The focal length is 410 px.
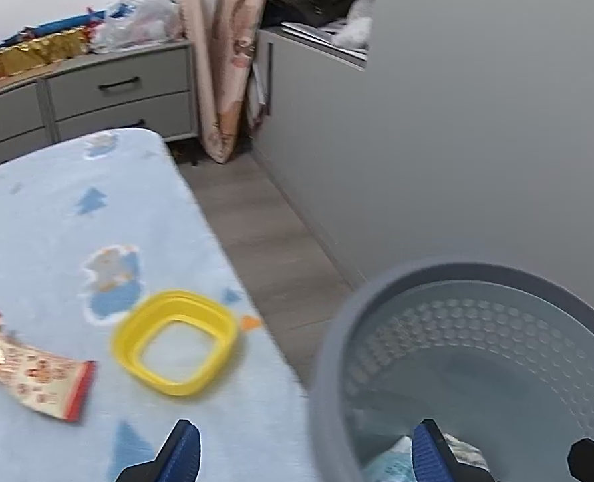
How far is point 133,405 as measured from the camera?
0.704 feet

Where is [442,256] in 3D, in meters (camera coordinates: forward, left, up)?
(0.301, -0.111, -0.009)

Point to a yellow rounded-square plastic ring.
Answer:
[174, 341]

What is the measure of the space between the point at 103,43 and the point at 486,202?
122.6 cm

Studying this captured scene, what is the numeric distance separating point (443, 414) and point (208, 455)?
28.5 centimetres

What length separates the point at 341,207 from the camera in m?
0.94

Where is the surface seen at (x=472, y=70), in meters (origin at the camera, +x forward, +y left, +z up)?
(0.501, -0.233, 0.249)

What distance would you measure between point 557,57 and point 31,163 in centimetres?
67.2

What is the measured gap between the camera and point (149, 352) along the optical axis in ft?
0.81

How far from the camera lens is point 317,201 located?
3.469ft

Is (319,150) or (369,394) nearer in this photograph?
(369,394)

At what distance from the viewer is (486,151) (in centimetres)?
51.1

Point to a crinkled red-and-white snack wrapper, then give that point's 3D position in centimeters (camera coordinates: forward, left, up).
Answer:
(23,371), at (20.1, 16.8, -6.9)

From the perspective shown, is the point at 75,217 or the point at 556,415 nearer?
the point at 556,415

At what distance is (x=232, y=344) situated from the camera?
256 millimetres

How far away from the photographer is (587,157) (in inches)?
14.30

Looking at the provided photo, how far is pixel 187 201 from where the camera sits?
1.294 ft

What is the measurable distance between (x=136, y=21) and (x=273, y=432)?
1297 mm

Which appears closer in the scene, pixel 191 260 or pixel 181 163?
pixel 191 260
